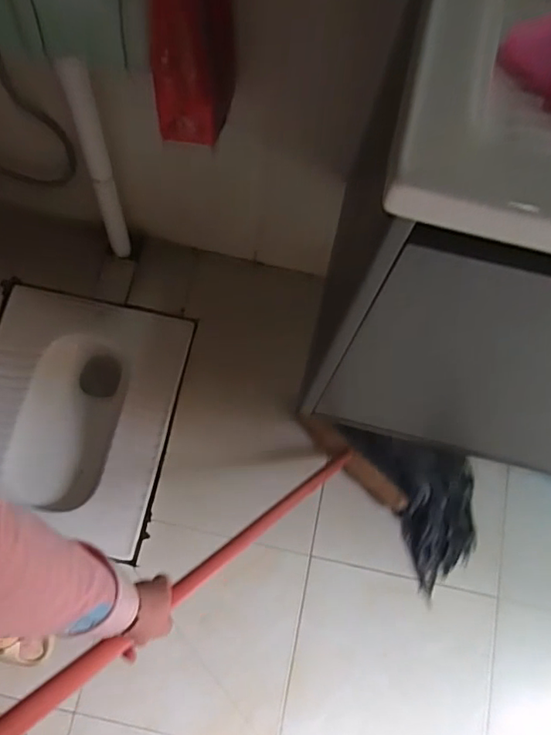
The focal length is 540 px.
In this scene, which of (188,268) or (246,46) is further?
(188,268)

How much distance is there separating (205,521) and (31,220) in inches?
34.05

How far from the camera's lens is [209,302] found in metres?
1.334

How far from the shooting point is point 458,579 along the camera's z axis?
111.5cm

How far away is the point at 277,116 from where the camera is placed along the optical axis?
102.5 centimetres

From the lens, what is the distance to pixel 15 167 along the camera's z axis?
1257 mm

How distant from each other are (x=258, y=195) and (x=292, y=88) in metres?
0.244

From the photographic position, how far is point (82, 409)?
54.61 inches

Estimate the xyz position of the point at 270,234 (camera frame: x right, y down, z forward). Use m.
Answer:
(-0.021, -0.281, 1.303)

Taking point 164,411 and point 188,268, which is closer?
point 164,411

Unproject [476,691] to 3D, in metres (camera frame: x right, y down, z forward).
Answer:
(0.392, 0.636, 0.994)

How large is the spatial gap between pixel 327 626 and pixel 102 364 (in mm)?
821

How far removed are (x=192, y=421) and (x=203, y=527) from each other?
247 millimetres

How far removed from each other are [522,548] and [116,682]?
0.917 meters

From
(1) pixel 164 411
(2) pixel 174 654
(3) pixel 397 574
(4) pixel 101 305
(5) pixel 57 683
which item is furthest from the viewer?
(4) pixel 101 305

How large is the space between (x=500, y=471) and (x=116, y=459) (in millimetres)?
860

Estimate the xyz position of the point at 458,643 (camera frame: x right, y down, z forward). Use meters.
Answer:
(0.366, 0.558, 1.036)

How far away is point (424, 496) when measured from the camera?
3.752ft

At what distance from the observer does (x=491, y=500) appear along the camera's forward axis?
121.3cm

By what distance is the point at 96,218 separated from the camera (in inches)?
53.38

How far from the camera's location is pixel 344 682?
993 mm

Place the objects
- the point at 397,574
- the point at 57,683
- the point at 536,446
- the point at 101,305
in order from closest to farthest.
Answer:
1. the point at 57,683
2. the point at 536,446
3. the point at 397,574
4. the point at 101,305
